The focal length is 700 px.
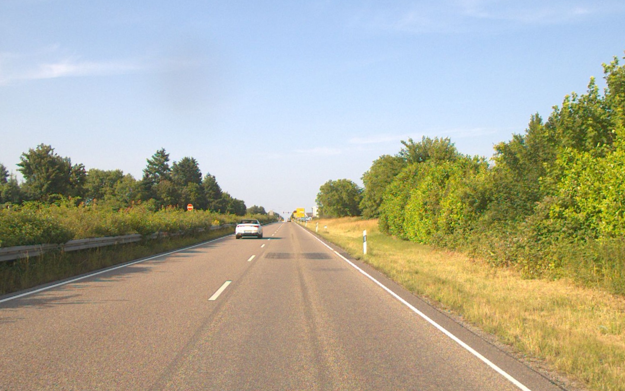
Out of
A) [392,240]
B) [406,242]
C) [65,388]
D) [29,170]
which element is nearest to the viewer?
[65,388]

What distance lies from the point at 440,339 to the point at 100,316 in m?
5.26

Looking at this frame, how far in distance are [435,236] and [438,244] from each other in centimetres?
34

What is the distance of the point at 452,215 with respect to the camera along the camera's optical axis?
3183cm

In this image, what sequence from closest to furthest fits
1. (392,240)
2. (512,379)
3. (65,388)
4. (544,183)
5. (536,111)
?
(65,388)
(512,379)
(544,183)
(536,111)
(392,240)

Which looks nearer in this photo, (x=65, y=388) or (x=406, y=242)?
(x=65, y=388)

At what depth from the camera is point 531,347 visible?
873 cm

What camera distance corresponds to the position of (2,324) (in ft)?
31.9

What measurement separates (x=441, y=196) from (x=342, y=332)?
86.6 feet

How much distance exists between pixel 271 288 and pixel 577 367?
28.6 ft

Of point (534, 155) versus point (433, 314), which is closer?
point (433, 314)

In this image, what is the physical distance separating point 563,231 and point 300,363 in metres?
15.2

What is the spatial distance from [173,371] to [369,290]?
8.53m

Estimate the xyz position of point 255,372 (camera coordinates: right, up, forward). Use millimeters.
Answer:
(-571, -1703, 6992)

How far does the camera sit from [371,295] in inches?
555

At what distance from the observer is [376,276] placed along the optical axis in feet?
62.2

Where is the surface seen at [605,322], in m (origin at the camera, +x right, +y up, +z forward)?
(4.59, -1.88, 10.89)

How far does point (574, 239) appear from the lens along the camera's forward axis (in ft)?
66.1

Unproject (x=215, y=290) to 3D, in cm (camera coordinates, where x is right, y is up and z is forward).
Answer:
(-204, -191, 1458)

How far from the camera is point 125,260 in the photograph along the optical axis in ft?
78.9

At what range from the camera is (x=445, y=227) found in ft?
106

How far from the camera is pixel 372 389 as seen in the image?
20.7 ft

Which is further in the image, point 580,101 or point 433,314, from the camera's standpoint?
point 580,101
